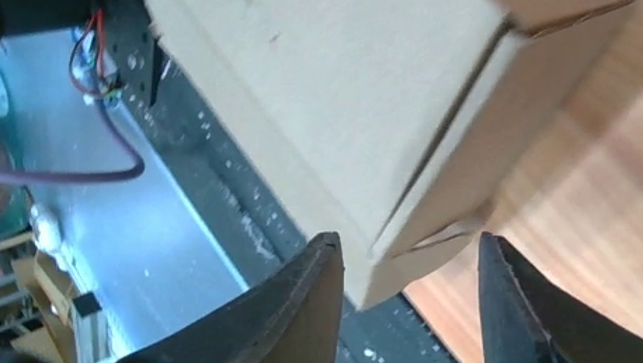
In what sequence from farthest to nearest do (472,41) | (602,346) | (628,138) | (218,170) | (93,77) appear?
1. (93,77)
2. (218,170)
3. (628,138)
4. (472,41)
5. (602,346)

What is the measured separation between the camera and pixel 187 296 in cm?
49.4

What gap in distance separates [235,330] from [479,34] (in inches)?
3.06

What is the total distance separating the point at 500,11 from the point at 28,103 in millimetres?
707

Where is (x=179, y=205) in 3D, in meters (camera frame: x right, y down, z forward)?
(-0.098, 0.017, 0.442)

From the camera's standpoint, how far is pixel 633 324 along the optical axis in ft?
0.569

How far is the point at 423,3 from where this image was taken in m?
0.134

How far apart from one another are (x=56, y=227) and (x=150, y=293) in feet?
0.938

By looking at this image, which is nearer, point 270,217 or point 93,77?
point 270,217

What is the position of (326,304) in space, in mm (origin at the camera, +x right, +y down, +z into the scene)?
(1, 24, 120)

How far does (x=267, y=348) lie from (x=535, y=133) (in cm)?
12.8

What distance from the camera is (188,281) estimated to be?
0.482 metres

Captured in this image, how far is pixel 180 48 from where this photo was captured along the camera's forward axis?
0.263m

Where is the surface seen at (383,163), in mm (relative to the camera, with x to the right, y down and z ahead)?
(17, -5, 163)

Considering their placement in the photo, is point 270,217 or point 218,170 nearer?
point 270,217

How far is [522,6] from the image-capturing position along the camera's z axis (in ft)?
0.396

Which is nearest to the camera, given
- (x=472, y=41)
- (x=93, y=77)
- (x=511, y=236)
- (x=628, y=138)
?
(x=472, y=41)

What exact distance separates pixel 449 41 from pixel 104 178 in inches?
13.41

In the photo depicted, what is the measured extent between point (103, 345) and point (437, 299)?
0.679 m

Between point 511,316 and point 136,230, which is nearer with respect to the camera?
point 511,316

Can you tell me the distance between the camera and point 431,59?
0.449 ft

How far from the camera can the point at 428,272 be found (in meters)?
0.225

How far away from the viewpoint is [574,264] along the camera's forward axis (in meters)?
0.184
